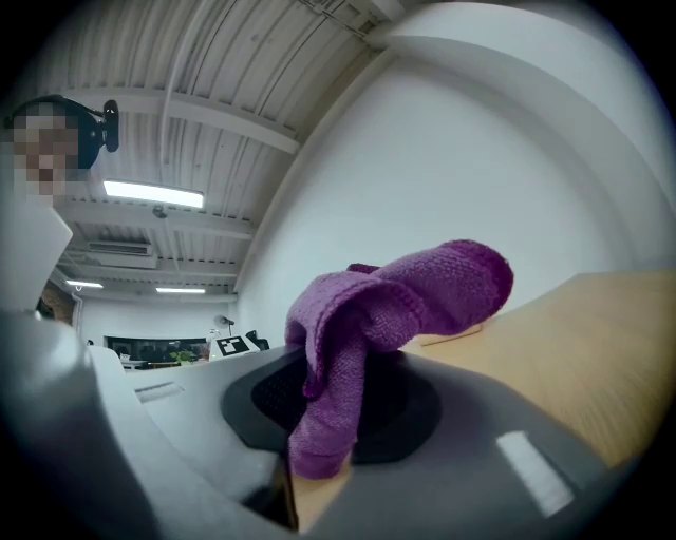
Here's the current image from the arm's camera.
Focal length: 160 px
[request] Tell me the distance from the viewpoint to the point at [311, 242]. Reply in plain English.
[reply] Estimated at 1.40 m.
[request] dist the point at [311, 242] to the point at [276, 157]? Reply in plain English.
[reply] Roughly 1.26 m.
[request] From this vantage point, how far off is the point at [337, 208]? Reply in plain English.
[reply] Around 1.16 m.
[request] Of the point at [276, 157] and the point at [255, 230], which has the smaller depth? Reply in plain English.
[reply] The point at [276, 157].
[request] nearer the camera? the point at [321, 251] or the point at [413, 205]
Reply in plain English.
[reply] The point at [413, 205], by the look of it.
